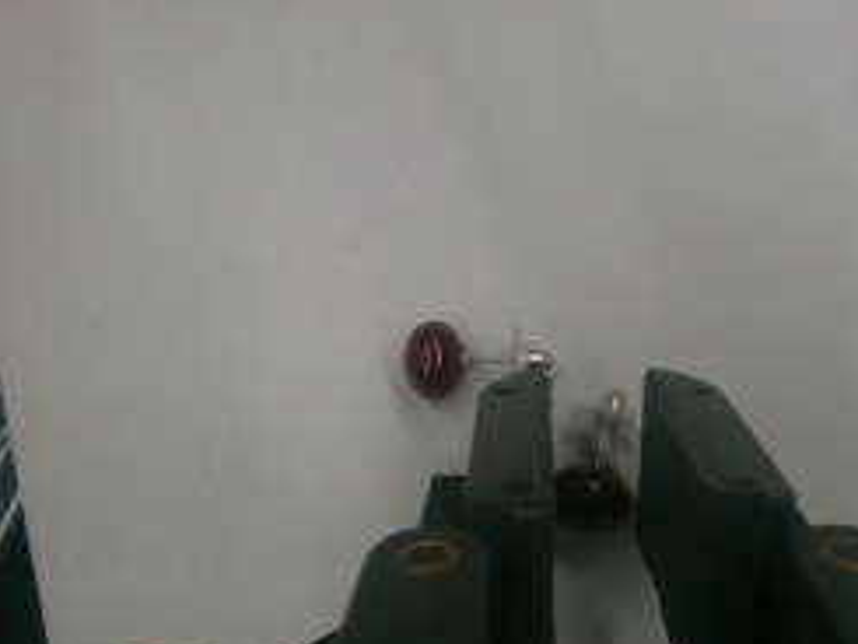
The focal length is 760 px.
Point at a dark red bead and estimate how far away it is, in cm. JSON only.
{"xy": [436, 358], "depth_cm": 10.9}
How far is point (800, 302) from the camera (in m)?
0.119
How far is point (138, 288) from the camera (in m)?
0.122
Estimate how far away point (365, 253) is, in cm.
12.3
